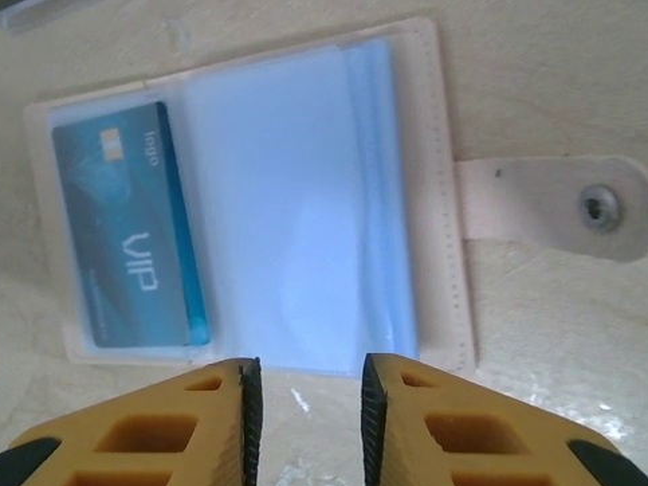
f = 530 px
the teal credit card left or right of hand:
left
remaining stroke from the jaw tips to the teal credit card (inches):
3.7
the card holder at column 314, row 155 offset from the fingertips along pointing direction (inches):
3.2
